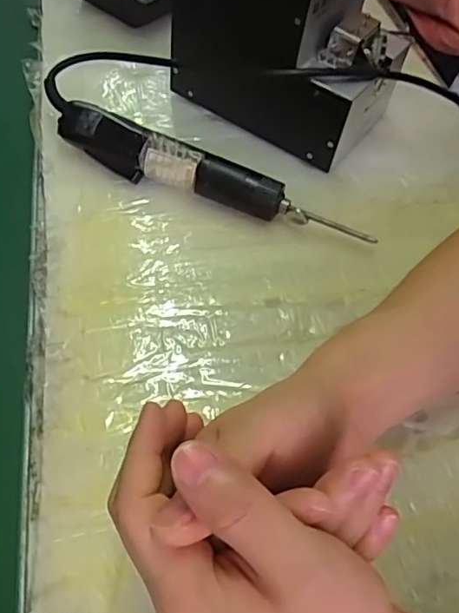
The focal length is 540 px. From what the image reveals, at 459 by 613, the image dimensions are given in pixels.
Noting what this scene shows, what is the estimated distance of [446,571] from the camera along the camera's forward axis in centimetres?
30.8

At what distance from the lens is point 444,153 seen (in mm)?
535

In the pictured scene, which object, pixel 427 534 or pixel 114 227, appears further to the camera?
pixel 114 227

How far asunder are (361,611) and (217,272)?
268 millimetres

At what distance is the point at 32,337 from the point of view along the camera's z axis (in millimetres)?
385

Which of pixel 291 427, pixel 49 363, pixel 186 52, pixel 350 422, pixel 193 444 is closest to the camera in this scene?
pixel 193 444

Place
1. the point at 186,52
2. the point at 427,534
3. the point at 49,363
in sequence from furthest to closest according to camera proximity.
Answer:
1. the point at 186,52
2. the point at 49,363
3. the point at 427,534

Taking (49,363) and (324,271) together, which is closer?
(49,363)

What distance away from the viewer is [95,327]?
37.6 centimetres

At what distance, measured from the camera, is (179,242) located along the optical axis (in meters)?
0.427

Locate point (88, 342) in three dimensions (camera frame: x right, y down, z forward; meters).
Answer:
(-0.096, 0.025, 0.370)

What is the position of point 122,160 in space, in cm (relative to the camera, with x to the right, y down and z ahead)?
(-9.0, -12.3, 45.7)

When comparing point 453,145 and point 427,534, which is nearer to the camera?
point 427,534

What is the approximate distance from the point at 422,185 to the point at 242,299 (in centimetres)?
22.0

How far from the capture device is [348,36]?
450 mm

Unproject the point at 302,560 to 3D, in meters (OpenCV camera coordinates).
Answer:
(0.024, 0.083, 0.177)

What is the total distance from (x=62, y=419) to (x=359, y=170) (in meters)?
0.338

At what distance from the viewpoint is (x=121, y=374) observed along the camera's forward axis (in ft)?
1.174

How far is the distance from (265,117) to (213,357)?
0.240 meters

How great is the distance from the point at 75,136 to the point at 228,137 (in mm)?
141

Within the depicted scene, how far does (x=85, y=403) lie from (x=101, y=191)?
192mm

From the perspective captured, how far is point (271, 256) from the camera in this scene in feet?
1.424

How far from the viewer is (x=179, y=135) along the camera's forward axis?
50.1 centimetres
